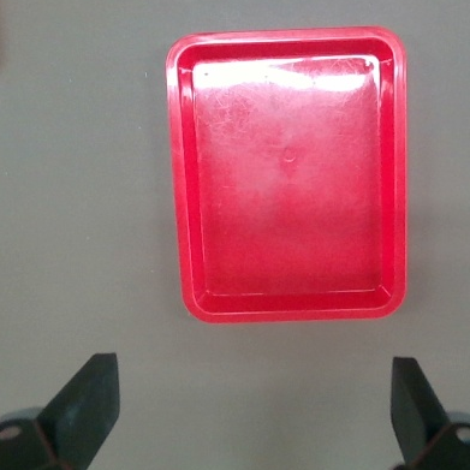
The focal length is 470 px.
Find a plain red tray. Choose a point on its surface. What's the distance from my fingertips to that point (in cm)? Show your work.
Where the fingertips would meet: at (259, 367), depth ≈ 16.4 cm
Plain red tray: at (182, 184), depth ≈ 53.2 cm
Ahead = object depth − fingertip depth = 53.2 − 16.4 = 36.8 cm
Right of the fingertips ≈ -11.3 cm
Down from the fingertips ≈ -7.5 cm
Straight-line distance = √(ahead² + right² + down²) = √(36.8² + (-11.3)² + (-7.5)²) = 39.2 cm
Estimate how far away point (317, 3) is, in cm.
52.9
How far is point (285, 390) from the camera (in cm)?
59.9
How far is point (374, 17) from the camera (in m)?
0.531
